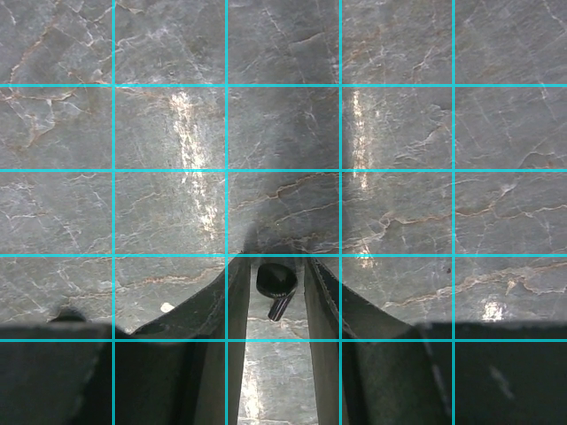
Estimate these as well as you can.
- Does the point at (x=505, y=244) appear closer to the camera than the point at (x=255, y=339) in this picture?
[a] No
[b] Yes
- [b] Yes
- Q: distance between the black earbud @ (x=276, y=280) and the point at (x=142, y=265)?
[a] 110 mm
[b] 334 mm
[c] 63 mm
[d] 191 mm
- [c] 63 mm
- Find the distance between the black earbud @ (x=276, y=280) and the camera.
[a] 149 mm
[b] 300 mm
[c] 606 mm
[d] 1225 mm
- [a] 149 mm
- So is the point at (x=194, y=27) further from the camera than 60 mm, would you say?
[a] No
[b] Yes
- [b] Yes
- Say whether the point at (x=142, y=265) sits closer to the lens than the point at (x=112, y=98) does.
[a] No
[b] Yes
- [a] No
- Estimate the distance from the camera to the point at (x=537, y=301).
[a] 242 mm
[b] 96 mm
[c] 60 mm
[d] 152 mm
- [d] 152 mm
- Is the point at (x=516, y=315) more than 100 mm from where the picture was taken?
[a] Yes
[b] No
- [a] Yes
